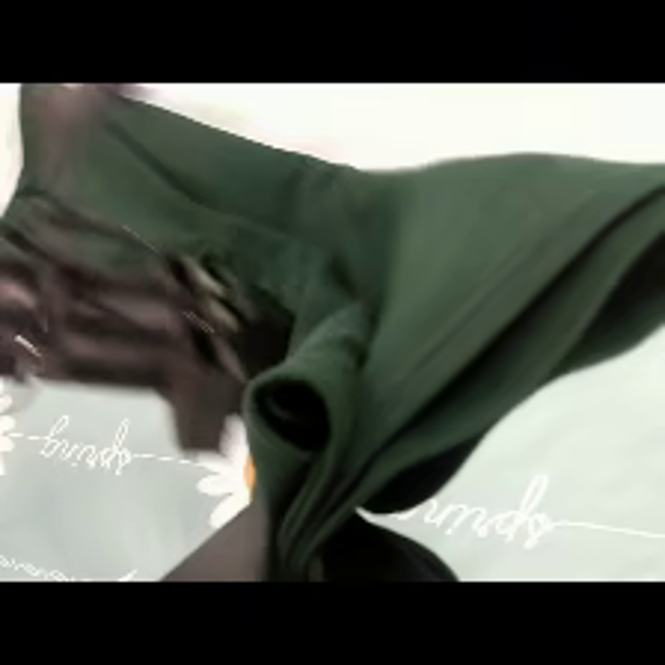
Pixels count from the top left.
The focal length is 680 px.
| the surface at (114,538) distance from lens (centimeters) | 55.2 |
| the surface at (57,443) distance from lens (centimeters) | 58.0 |
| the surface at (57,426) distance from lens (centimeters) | 57.9 |
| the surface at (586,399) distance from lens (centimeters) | 39.6 |
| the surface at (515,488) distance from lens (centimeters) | 41.2 |
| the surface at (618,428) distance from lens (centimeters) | 38.8 |
